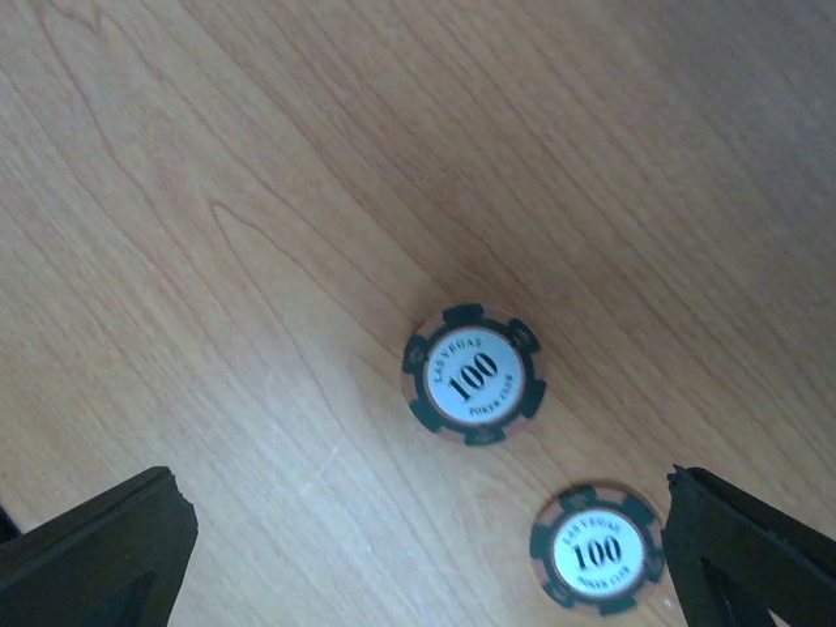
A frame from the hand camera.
How far in front of the tool tip does the chip at x=472, y=384 sit along the gripper's axis, ignoring sideways offset? Answer: 48 mm
distance left right from fingers to the chip at x=472, y=384? Answer: right 13 mm
